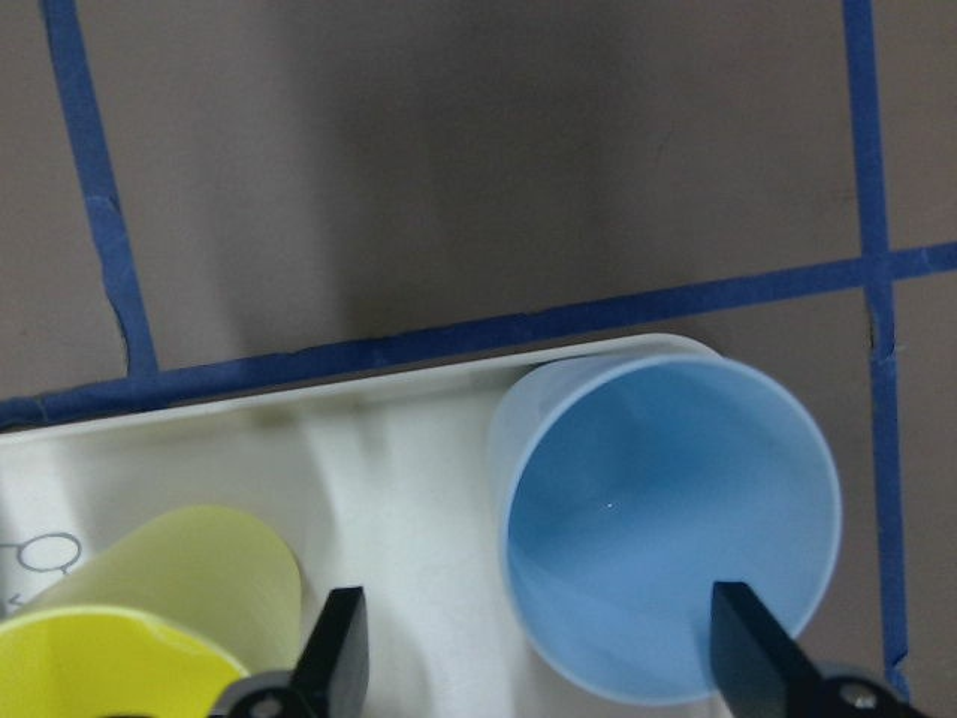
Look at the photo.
**In the end effector's frame, what is the left/right and up/down move toward the tray near (x=404, y=450)? Use cm. A rough figure will do.**
left 4, then up 2

**How far left or right should I steer the arm to line up with the yellow cup near (x=148, y=614)? Use cm. A rough figure will do.**
left 8

**If the end effector travels 3.5 cm straight along where it's pointed, does it stop short of the tray near (x=404, y=450)?**
Yep

